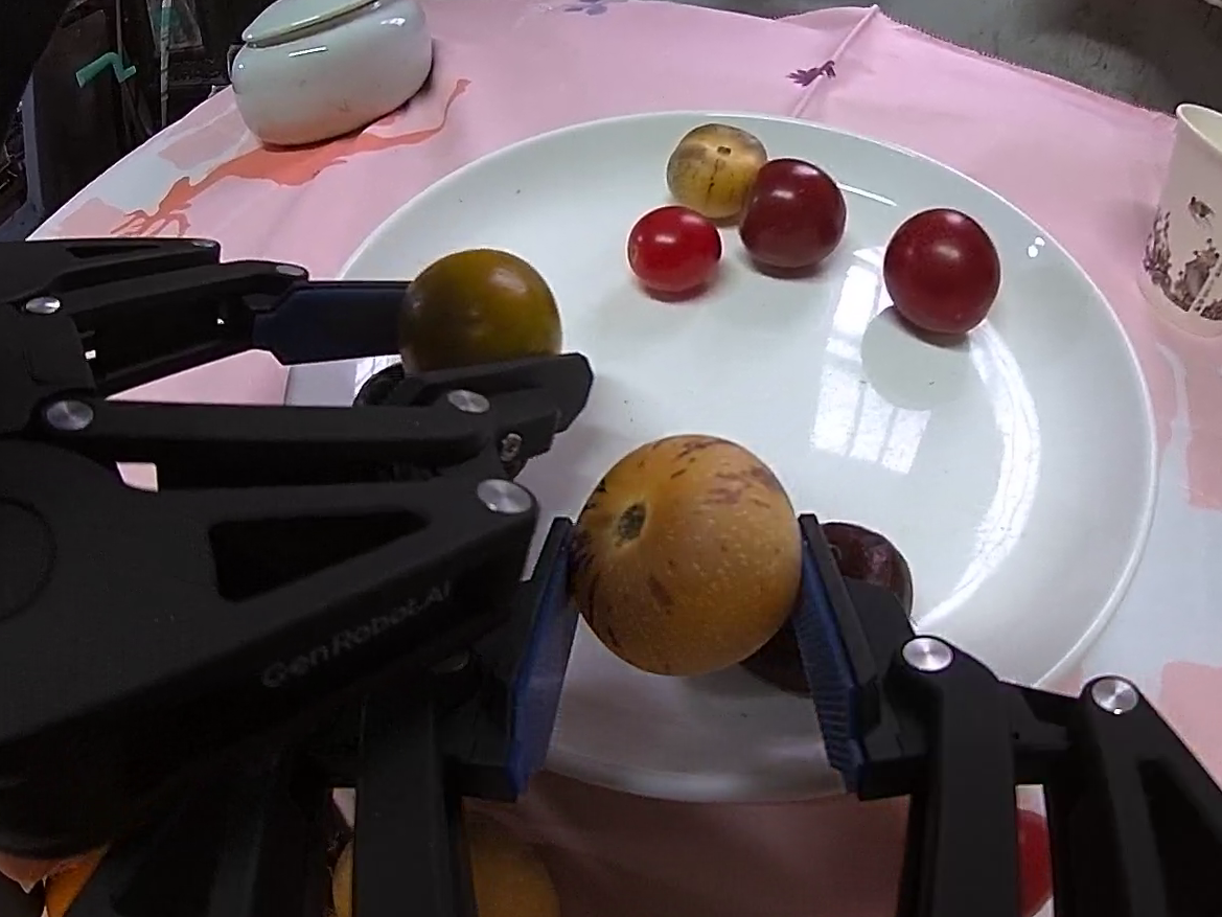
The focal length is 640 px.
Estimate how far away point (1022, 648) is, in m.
0.116
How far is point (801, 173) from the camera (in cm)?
21.2
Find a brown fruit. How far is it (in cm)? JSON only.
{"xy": [688, 541], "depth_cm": 9.3}
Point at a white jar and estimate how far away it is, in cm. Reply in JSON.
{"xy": [340, 50], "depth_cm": 29.8}
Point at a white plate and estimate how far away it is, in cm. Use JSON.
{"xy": [1001, 456], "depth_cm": 17.4}
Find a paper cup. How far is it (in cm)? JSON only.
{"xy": [1194, 262], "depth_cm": 20.0}
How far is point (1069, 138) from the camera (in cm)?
30.9
